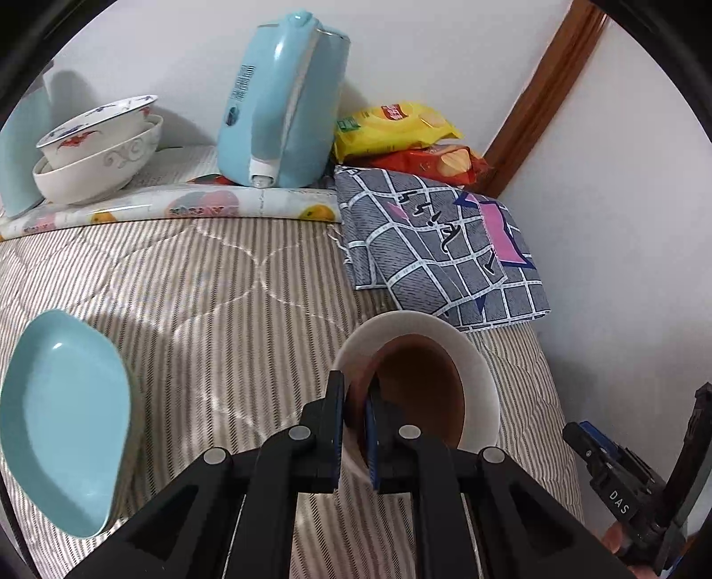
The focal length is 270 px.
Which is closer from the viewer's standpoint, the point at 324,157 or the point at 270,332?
the point at 270,332

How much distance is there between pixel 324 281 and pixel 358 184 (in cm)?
10.0

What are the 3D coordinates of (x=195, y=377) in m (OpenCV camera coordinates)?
(-0.112, 0.048, 0.169)

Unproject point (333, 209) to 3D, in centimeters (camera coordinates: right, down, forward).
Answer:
(-2.0, -10.6, 27.6)

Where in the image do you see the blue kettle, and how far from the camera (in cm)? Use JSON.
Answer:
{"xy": [281, 107], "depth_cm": 16.7}

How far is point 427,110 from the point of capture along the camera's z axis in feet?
1.001

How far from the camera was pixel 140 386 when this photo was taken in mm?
149

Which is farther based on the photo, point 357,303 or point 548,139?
point 548,139

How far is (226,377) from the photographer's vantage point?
178 millimetres

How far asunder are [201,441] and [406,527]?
15.9 cm

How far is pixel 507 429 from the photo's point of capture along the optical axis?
22.6cm

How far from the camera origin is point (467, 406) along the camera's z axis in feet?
0.585

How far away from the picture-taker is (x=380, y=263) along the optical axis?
0.745ft

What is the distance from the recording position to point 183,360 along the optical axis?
17.2 cm

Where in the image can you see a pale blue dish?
(66, 422)

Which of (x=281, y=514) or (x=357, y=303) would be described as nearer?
(x=281, y=514)

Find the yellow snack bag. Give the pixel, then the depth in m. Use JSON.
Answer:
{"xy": [395, 124], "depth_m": 0.303}

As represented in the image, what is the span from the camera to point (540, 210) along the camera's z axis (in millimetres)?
404

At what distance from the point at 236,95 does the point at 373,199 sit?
0.623ft

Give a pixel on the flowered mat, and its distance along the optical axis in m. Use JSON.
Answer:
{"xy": [178, 207], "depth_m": 0.221}

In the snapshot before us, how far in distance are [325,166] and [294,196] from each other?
0.360 ft
